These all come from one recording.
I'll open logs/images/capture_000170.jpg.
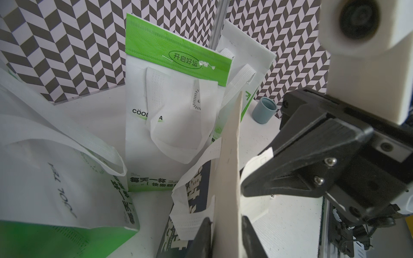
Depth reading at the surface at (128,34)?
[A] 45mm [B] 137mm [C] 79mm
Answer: [B]
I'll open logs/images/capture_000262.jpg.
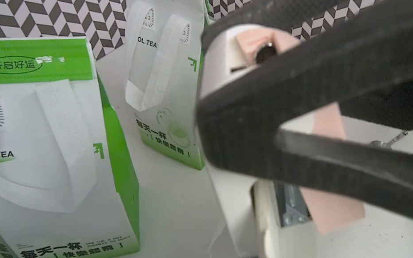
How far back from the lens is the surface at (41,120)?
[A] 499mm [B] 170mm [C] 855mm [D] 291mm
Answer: [D]
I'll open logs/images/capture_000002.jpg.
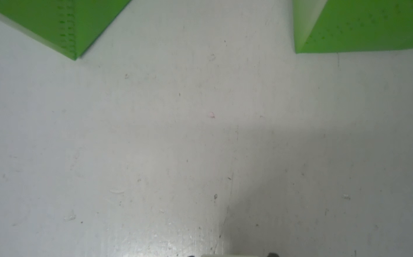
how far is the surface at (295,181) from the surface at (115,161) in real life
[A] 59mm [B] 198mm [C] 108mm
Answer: [C]
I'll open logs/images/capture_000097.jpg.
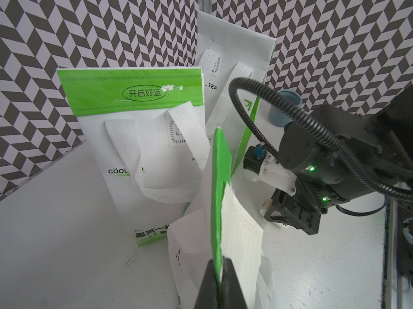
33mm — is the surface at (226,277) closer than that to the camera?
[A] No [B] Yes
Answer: [A]
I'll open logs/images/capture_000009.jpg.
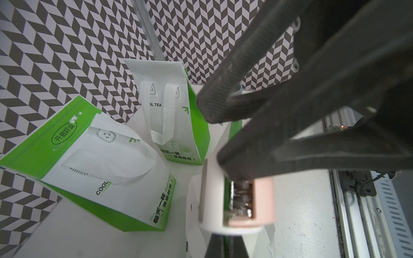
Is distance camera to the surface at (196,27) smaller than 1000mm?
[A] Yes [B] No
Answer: [A]
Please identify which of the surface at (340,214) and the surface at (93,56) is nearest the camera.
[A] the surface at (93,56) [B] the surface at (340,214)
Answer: [B]
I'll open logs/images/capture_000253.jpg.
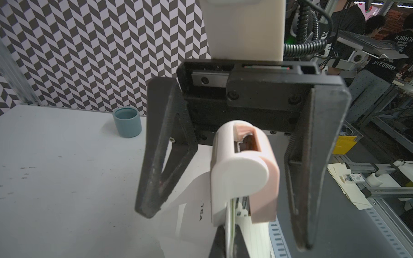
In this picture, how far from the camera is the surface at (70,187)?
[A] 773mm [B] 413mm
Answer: [B]
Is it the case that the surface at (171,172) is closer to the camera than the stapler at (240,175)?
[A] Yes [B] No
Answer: [B]
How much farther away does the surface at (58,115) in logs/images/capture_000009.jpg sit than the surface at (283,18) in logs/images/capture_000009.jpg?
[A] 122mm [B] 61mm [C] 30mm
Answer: [A]
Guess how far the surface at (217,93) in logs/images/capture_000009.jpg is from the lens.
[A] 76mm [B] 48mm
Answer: [A]
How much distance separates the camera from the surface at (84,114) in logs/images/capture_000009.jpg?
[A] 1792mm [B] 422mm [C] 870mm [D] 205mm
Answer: [D]
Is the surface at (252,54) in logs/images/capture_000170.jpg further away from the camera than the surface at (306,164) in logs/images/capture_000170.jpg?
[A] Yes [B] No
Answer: [A]
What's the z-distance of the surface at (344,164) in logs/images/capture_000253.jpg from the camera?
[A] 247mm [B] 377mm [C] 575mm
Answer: [C]
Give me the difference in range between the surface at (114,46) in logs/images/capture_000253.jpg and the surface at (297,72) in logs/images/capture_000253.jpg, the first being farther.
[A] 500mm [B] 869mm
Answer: [A]
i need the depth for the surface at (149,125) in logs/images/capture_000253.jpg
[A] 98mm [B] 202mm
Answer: [A]
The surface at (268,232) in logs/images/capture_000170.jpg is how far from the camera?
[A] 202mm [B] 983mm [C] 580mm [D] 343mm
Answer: [D]
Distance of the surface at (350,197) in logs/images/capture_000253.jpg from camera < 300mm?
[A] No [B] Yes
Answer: [A]
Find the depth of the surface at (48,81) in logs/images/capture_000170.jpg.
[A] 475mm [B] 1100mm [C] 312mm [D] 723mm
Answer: [C]
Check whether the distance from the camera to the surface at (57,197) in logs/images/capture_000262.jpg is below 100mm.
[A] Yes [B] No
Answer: [B]
